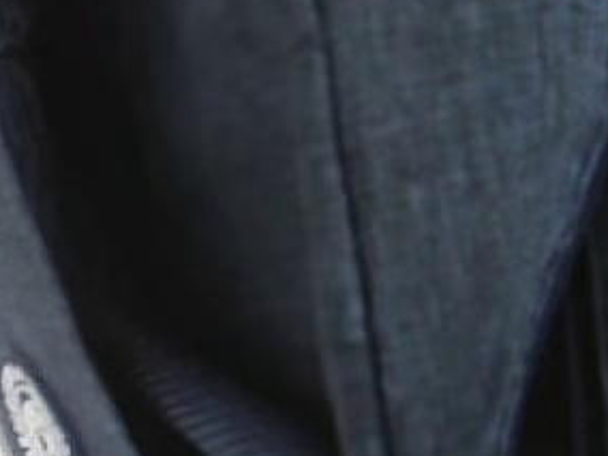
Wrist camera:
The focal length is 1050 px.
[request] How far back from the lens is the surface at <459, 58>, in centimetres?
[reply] 11.9 cm
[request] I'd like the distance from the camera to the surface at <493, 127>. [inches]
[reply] 4.7 in
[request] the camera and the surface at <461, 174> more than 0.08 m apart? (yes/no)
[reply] yes
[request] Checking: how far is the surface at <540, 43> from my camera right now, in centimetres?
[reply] 12.3 cm
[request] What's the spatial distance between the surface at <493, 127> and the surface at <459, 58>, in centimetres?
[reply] 0.9 cm
